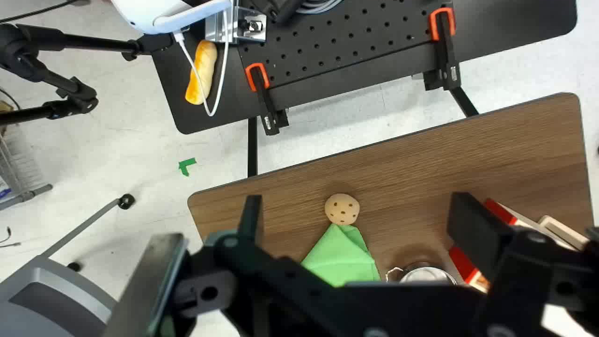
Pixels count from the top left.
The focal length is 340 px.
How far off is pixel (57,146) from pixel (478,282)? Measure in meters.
Approx. 1.74 m.
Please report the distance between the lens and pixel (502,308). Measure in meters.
Approx. 0.08 m.
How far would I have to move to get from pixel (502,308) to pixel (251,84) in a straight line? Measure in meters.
Approx. 0.52 m.
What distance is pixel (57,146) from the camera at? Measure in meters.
Approx. 1.56 m.
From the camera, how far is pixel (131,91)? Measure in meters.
Approx. 1.44 m.
